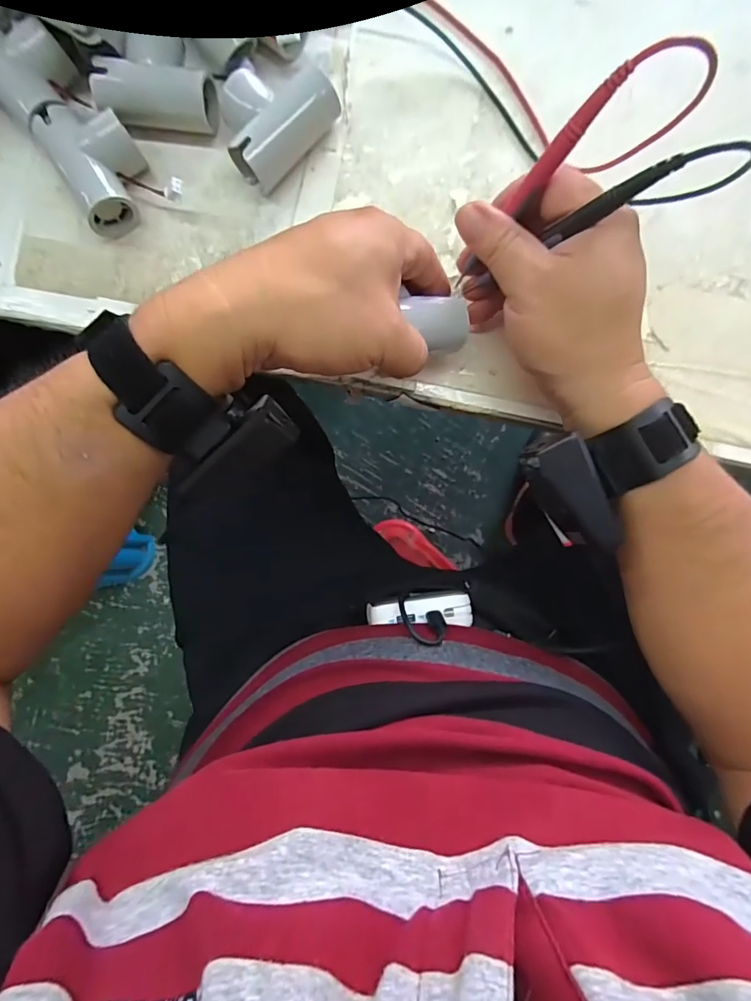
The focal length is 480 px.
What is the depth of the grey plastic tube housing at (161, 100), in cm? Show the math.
Edge pixels: (89, 87), (217, 105)
Real size ≈ 8.7 cm
Apparent size = √((217 - 89)² + (105 - 87)²) = 129 px
Distance = focal length · real size / apparent size = 480 · 8.7 / 129 = 32.4 cm
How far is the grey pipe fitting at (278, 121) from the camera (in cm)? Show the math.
Edge pixels: (330, 81), (242, 174)
Real size ≈ 8.5 cm
Apparent size = √((330 - 242)² + (174 - 81)²) = 128 px
Distance = focal length · real size / apparent size = 480 · 8.5 / 128 = 31.9 cm
